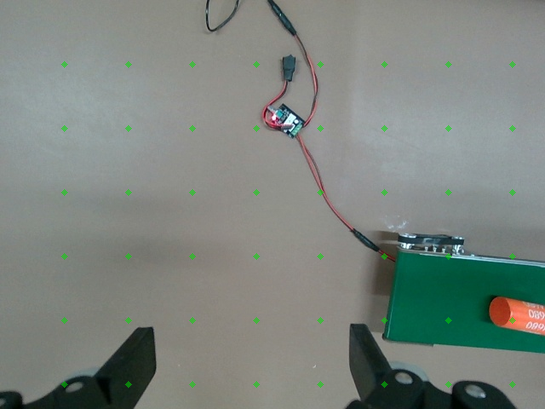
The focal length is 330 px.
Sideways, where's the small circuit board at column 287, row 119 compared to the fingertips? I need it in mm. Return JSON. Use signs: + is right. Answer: {"right_mm": 30}
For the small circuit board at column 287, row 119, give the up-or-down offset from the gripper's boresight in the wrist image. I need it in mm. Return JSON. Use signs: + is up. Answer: {"up_mm": 173}
